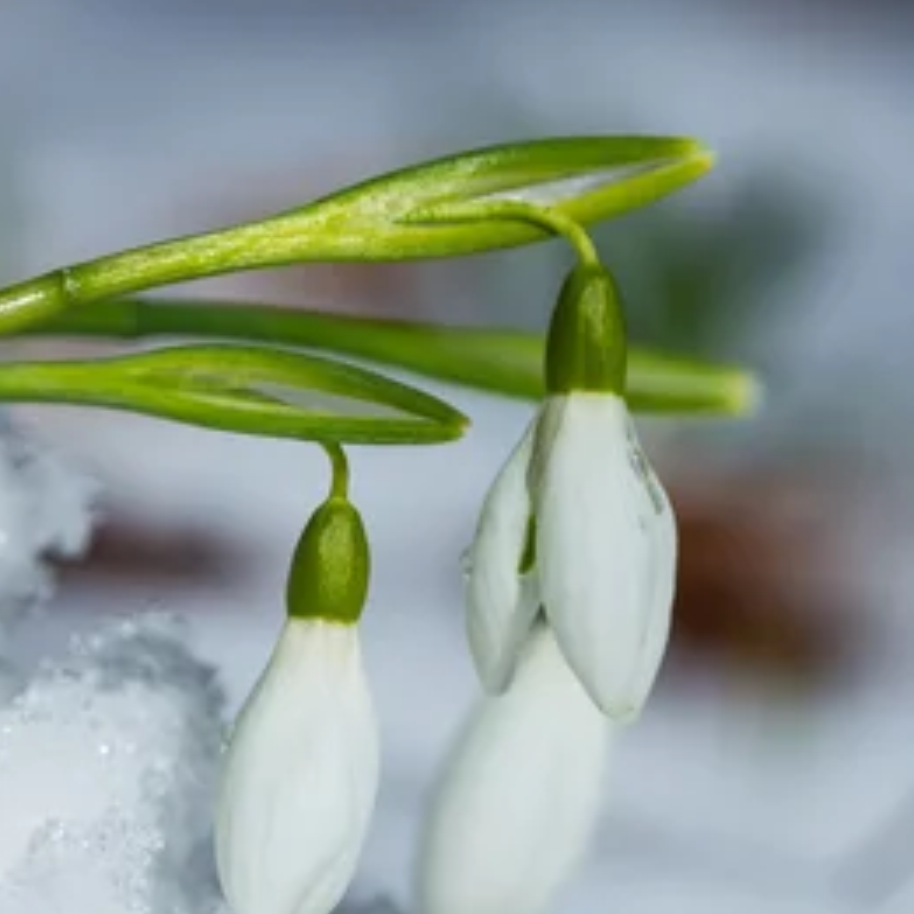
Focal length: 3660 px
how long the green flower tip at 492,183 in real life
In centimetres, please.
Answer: 2.1 cm
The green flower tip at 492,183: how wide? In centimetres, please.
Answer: 0.5 cm
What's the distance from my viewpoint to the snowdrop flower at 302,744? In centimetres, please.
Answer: 18.6 cm
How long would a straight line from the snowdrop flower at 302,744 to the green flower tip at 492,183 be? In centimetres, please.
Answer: 3.1 cm
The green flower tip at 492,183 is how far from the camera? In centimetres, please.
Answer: 19.0 cm
